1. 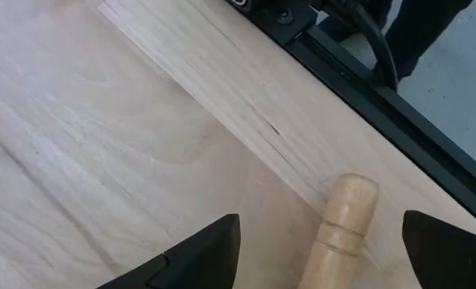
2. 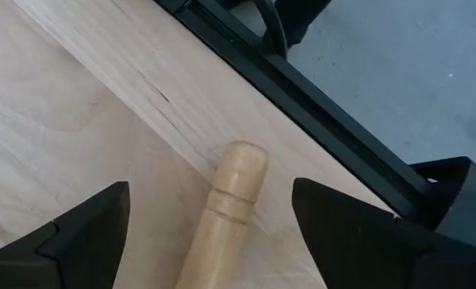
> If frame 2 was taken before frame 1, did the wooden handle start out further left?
yes
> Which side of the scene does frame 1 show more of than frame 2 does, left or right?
left
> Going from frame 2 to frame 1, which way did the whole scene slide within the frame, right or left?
right
